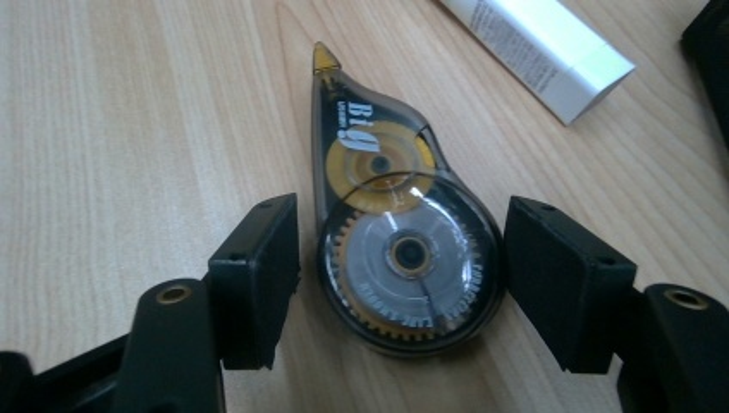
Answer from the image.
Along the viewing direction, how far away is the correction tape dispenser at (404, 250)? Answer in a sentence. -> The camera is separated from the correction tape dispenser at (404, 250) by 3.2 in.
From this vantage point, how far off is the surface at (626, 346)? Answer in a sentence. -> From the viewpoint of this photo, the surface at (626, 346) is 2.6 in away.
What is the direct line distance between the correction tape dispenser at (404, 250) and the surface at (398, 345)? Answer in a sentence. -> A string stretched from the correction tape dispenser at (404, 250) to the surface at (398, 345) would measure 1.0 in.
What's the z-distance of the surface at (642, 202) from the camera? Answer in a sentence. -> The distance between the lens and the surface at (642, 202) is 4.7 in.
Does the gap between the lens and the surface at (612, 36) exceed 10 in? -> no
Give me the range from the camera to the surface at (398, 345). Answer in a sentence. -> The estimated depth of the surface at (398, 345) from the camera is 3.5 in.
